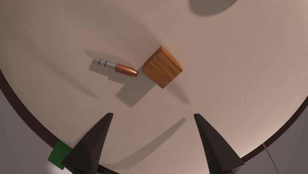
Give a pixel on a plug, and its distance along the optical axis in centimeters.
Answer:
(117,67), 11.9 centimeters

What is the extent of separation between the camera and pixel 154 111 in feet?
0.518

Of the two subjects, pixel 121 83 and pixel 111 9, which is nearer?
pixel 111 9

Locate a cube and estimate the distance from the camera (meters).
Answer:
(161, 67), 0.100 meters

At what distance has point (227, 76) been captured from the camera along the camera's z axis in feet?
0.420

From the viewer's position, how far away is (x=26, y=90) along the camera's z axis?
15.6 centimetres

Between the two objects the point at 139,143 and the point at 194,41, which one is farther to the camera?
the point at 139,143

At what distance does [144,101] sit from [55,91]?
6.16 inches

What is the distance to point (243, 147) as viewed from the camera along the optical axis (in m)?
0.217

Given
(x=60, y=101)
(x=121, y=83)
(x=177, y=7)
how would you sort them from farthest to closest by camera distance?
(x=60, y=101) → (x=121, y=83) → (x=177, y=7)

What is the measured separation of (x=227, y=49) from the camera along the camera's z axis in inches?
4.42

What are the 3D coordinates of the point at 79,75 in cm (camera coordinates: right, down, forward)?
(-10.0, -1.5, 13.5)

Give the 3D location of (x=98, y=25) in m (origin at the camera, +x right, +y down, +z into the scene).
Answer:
(-0.061, -0.067, 0.105)

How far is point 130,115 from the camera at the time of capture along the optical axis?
6.44 inches

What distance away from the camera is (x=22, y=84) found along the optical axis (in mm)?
149

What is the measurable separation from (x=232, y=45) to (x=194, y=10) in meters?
0.060

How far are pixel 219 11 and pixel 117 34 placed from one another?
113 mm

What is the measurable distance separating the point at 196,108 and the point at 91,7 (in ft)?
0.604

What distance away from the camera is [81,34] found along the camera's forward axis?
109 millimetres
